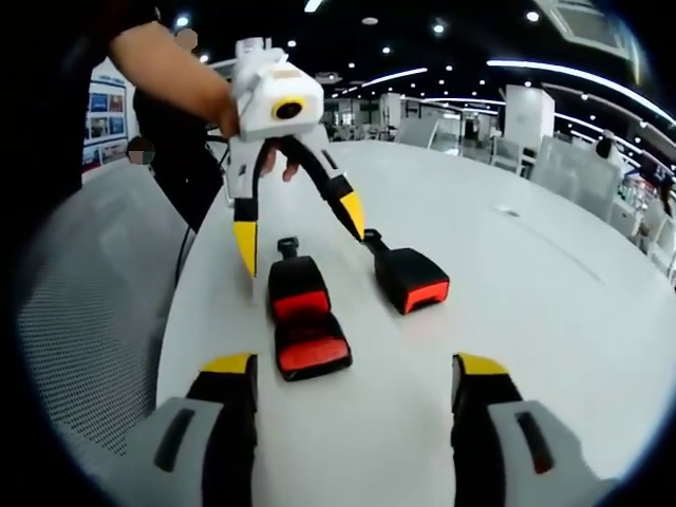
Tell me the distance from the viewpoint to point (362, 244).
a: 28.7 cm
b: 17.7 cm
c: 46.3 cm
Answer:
a
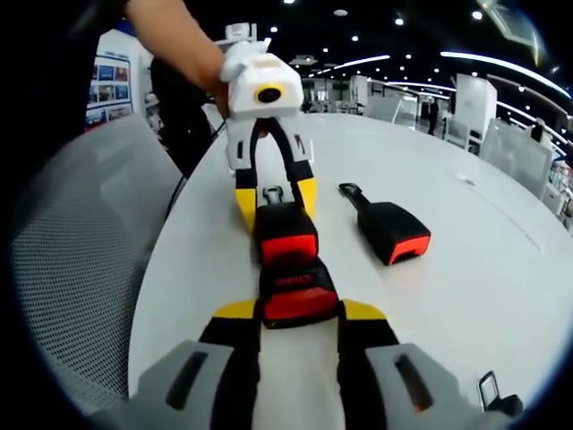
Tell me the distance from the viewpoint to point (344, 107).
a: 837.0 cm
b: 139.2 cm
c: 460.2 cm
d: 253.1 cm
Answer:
c
